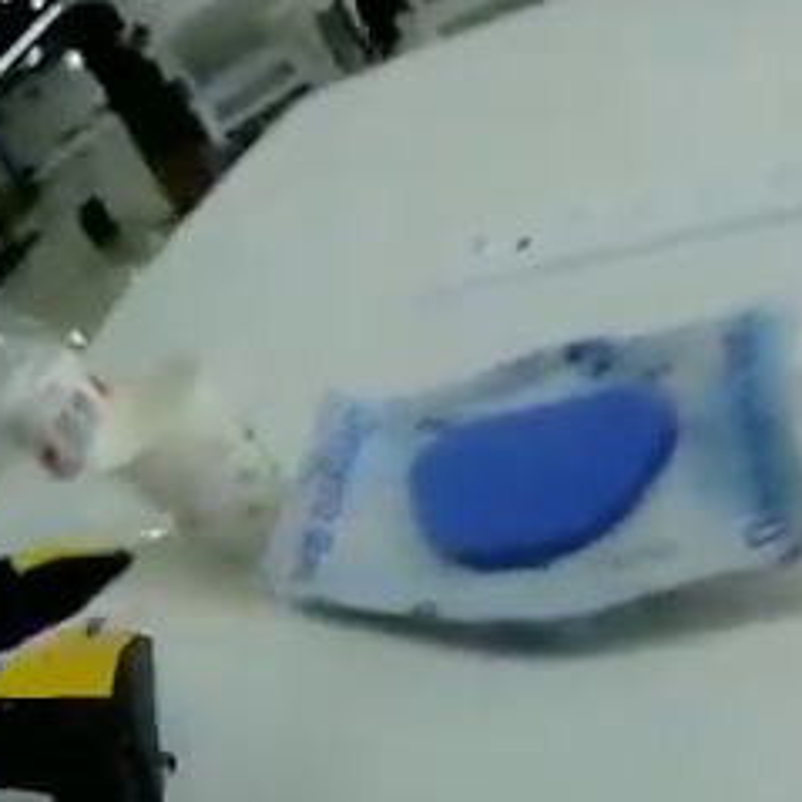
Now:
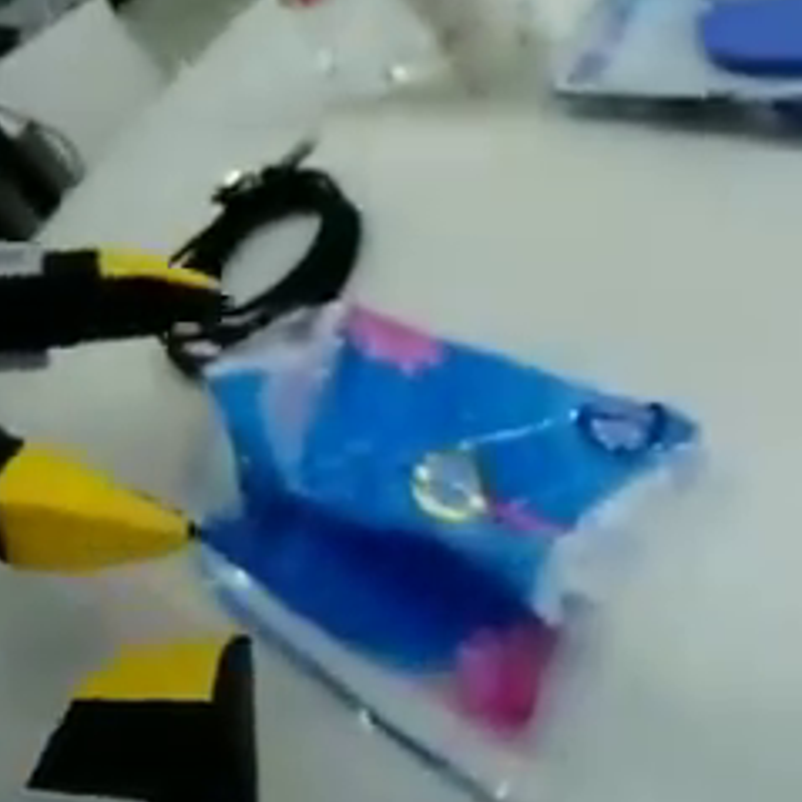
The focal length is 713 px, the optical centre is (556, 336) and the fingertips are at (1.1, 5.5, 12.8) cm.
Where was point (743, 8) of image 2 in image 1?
[463, 444]
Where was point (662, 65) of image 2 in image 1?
[379, 548]
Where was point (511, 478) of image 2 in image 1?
out of view
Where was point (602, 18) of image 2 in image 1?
[317, 483]
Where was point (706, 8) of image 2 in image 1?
[427, 445]
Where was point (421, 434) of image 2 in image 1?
out of view
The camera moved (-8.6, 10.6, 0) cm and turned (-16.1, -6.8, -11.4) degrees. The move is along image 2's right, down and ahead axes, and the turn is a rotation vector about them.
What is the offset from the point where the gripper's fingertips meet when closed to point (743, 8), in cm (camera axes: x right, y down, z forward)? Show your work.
Same point in image 1: (463, 444)
Lens distortion: too large to triangulate
Depth ≈ 28.0 cm
Right of the camera ≈ 8.1 cm
Down from the camera ≈ -14.3 cm
Offset = (right, down, depth) − fingertips = (8.1, -14.3, 28.0) − (1.1, 5.5, 12.8) = (7.0, -19.8, 15.2) cm
Would the fingertips close on that exact spot? no
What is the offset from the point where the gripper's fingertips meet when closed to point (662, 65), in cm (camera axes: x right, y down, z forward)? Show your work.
Same point in image 1: (379, 548)
Lens distortion: too large to triangulate
Depth ≈ 27.9 cm
Right of the camera ≈ 4.4 cm
Down from the camera ≈ -11.3 cm
Offset = (right, down, depth) − fingertips = (4.4, -11.3, 27.9) − (1.1, 5.5, 12.8) = (3.3, -16.8, 15.1) cm
Would the fingertips close on that exact spot? no
